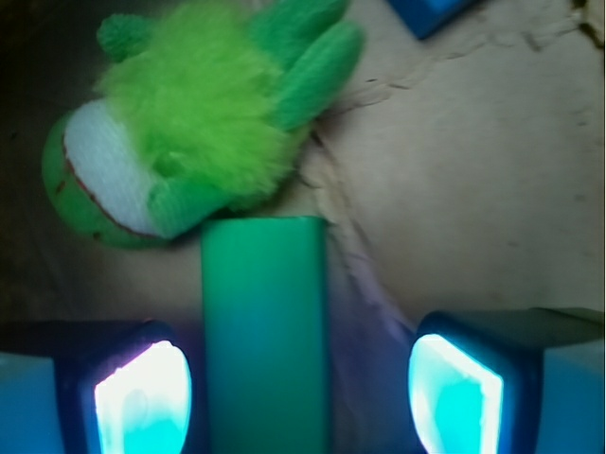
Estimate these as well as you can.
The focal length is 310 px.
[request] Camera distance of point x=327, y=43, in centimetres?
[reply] 6.6cm
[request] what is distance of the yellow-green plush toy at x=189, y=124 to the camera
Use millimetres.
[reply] 67mm
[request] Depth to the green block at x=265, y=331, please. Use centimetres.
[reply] 8.2cm
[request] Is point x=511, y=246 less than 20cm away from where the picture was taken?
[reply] Yes
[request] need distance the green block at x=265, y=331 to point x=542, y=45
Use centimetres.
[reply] 12.6cm
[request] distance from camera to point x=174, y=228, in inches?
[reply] 3.1in
